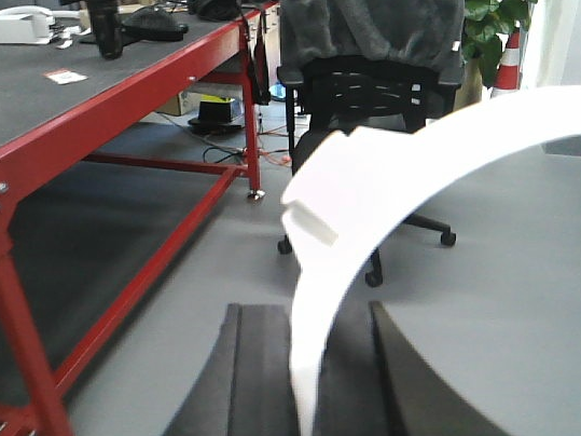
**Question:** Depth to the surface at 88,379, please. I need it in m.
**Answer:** 1.50

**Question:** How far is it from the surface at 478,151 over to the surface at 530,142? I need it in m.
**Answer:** 0.01

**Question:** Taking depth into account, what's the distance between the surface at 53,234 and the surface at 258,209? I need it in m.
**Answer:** 0.80

